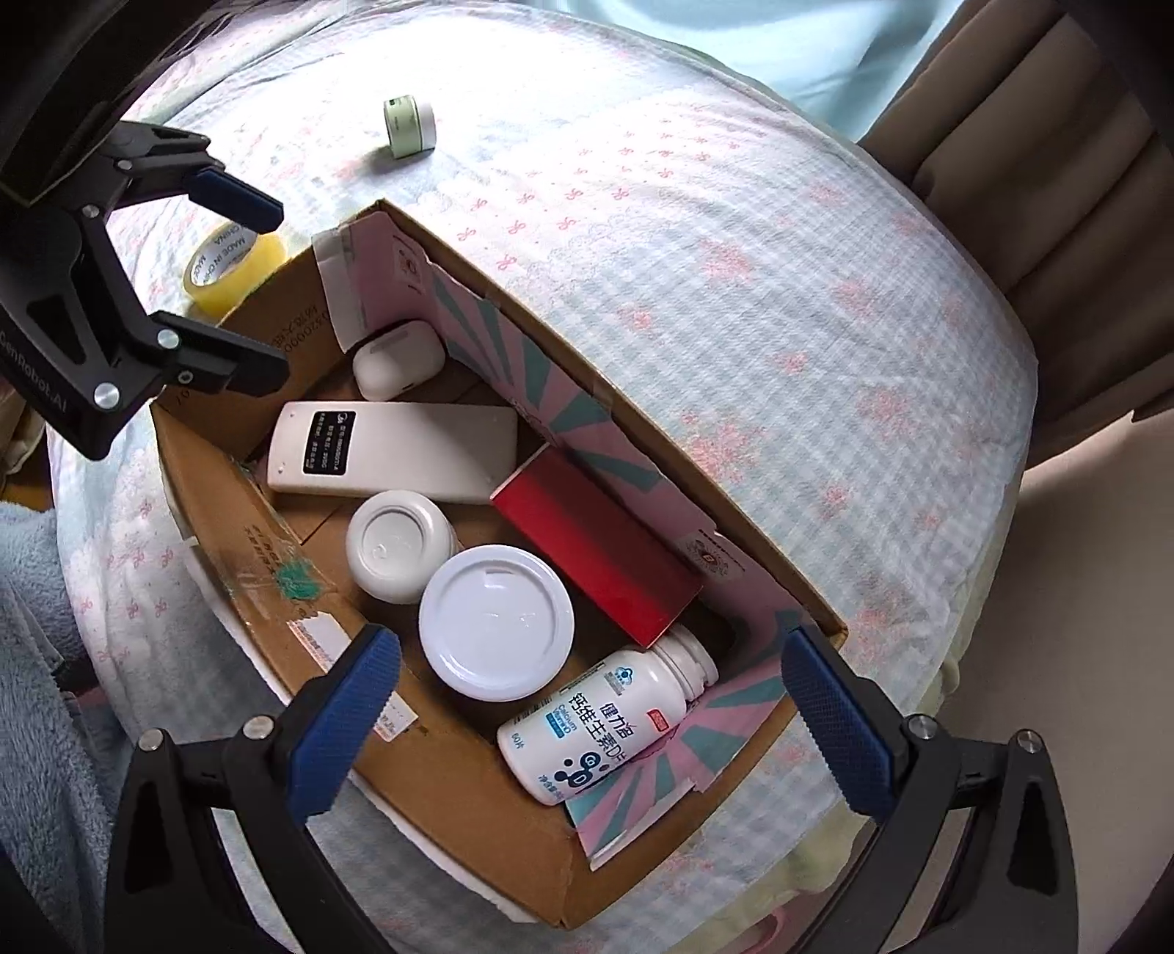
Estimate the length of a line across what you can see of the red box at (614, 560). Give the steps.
Physical size ≈ 10.3 cm
Endpoints: (517, 471), (677, 617)
Size in pixels = √((677 − 517)² + (617 − 471)²) = 217 px
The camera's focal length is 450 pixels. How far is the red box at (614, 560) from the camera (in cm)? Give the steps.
Depth = focal length × physical size / size in pixels = 450 × 10.3 / 217 = 21.4 cm
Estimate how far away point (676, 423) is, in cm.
27.1
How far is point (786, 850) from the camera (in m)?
0.205
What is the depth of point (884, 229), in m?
0.341
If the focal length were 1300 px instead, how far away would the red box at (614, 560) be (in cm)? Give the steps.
Depth = focal length × physical size / size in pixels = 1300 × 10.3 / 217 = 61.7 cm
